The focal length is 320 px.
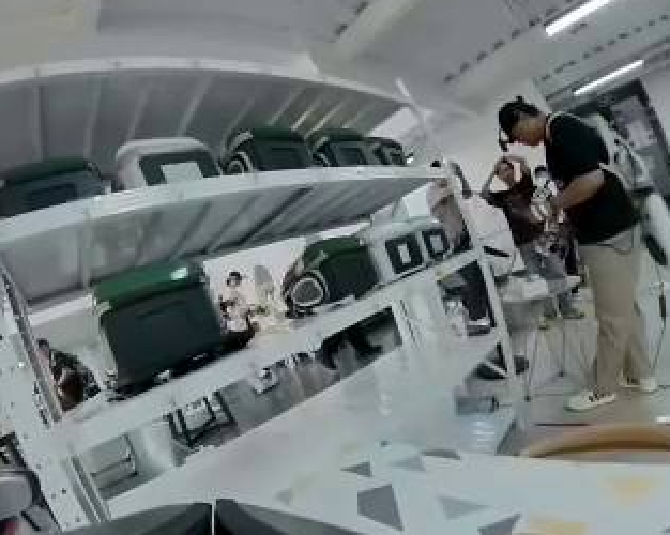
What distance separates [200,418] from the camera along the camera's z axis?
268.0 cm

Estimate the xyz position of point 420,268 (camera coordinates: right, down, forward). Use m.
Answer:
(0.383, 0.000, 1.530)

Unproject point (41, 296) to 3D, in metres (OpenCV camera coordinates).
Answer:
(-0.967, 0.048, 0.794)

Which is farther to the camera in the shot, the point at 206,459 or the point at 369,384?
the point at 369,384

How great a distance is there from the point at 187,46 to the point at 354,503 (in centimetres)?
221.1

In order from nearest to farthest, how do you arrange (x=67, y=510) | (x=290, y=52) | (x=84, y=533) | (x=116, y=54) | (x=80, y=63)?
(x=84, y=533) → (x=67, y=510) → (x=80, y=63) → (x=116, y=54) → (x=290, y=52)

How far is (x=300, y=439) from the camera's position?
3.284ft

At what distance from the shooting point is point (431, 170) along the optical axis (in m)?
1.625

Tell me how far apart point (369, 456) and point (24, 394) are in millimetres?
656

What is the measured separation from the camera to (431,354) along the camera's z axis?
5.505 ft

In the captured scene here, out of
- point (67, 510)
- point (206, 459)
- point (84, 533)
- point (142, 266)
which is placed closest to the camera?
point (84, 533)

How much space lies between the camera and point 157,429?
8.789 feet

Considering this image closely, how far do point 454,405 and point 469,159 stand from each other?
4.013 metres

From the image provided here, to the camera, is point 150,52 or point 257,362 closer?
point 257,362

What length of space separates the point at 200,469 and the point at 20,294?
85.0 centimetres

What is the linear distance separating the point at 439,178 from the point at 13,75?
169.5cm

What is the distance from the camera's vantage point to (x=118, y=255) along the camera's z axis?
34.73 inches

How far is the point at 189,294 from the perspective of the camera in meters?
0.682

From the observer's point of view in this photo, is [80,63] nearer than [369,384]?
Yes

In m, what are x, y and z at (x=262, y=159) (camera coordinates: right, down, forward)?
(-0.208, -0.338, 0.994)

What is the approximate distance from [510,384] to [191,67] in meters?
2.028

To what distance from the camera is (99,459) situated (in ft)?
6.877

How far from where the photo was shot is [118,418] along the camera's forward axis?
17.34 inches
